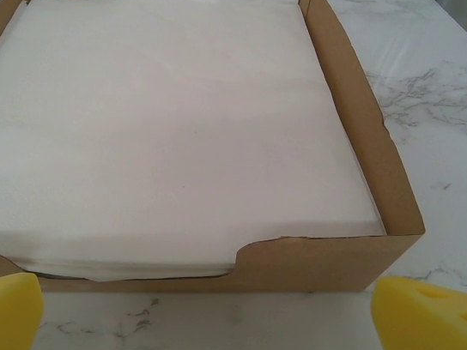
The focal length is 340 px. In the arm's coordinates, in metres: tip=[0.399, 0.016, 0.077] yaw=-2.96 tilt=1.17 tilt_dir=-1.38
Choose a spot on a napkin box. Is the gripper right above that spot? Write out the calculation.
Napkin box: pixel (189, 267)
Spot straight below the gripper: (209, 347)
Error right in the picture ~ -0.007 m
Error up in the picture ~ 0.021 m
Picture right, in the arm's axes = (cos(yaw), sin(yaw)) = (cos(-2.96), sin(-2.96)) = (-0.984, -0.181)
Picture up, in the arm's axes = (-sin(yaw), cos(yaw)) = (0.181, -0.984)
Move = error right * picture right + error up * picture up = -0.007 * (-0.984, -0.181) + 0.021 * (0.181, -0.984) = (0.011, -0.019) m
Goal = tip + move = (0.399, 0.016) + (0.011, -0.019) = (0.410, -0.003) m
Distance to move = sqrt(0.011**2 + (-0.019)**2) = 0.022 m
Lined up (within 0.02 m)? 0.022 >= 0.02, so no
